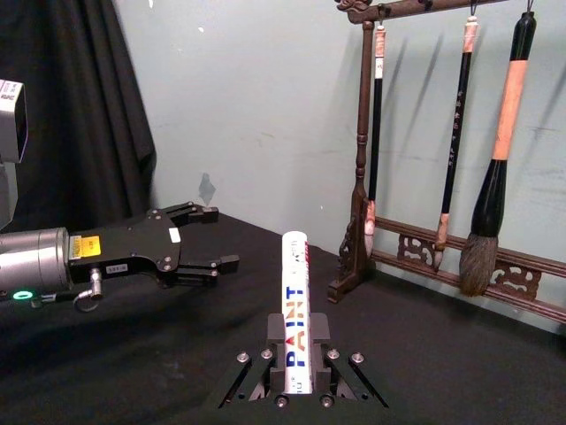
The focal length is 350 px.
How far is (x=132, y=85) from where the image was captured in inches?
33.92

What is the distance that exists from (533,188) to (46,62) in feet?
3.071

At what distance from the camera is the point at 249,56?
1.943ft

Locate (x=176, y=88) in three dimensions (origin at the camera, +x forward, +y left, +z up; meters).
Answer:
(0.775, 0.234, 0.278)

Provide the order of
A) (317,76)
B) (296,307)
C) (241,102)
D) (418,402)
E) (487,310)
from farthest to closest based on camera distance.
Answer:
(241,102) → (317,76) → (487,310) → (418,402) → (296,307)

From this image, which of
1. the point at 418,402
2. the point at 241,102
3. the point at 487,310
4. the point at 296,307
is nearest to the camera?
the point at 296,307

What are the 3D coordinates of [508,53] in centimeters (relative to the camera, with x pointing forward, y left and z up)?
(34.2, -22.5, 15.8)

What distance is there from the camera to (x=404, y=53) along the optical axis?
410 millimetres

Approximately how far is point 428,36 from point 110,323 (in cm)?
50.5

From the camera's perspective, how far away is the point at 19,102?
21.7 centimetres

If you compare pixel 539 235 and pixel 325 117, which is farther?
pixel 325 117

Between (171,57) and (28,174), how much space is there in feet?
1.372

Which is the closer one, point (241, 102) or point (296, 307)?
point (296, 307)

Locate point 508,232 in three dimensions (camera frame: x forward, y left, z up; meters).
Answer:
(0.382, -0.252, -0.022)

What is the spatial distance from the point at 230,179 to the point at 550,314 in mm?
566

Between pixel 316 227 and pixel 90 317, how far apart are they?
35.4 cm

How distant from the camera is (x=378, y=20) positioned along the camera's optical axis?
36.0cm

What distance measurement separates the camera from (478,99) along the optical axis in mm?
370

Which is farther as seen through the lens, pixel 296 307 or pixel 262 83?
pixel 262 83

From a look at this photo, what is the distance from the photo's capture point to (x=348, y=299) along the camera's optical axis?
0.453 meters

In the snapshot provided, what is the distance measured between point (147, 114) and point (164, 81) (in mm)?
137

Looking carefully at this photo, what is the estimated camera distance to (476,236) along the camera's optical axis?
1.081ft

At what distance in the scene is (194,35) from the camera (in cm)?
68.1
